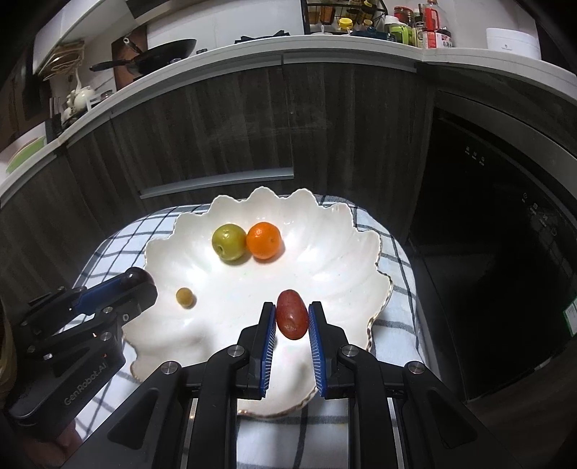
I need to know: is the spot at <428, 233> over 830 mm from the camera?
no
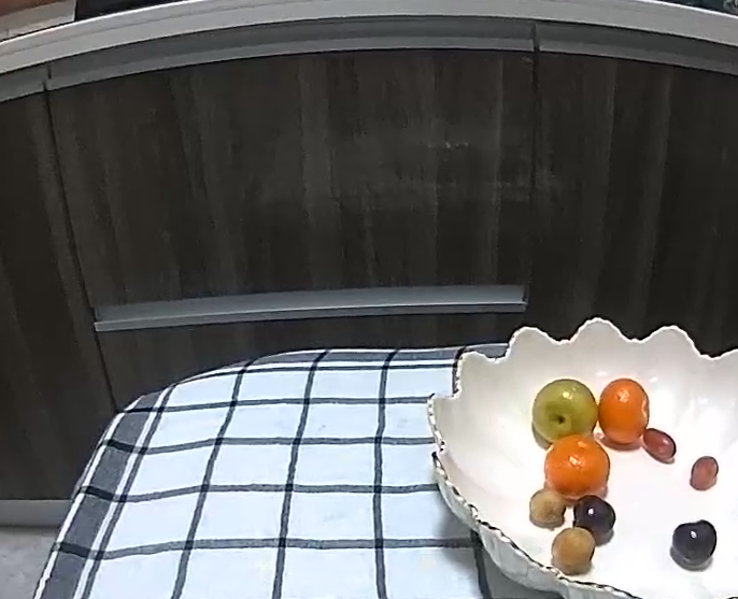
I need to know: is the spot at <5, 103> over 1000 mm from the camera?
no
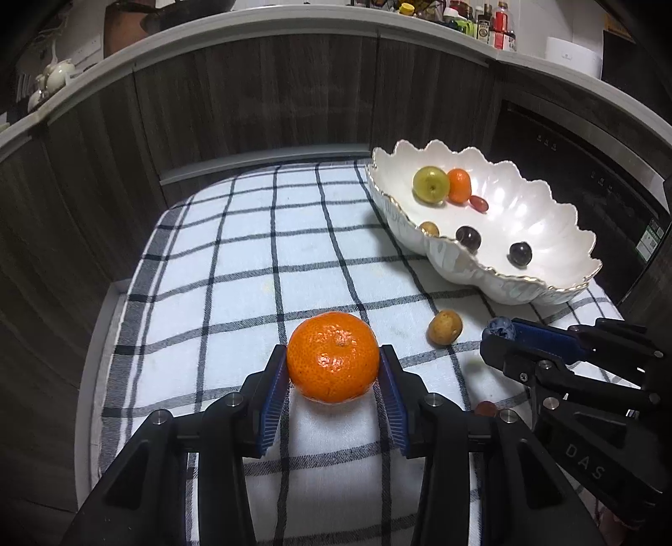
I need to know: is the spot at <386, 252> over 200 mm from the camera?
yes
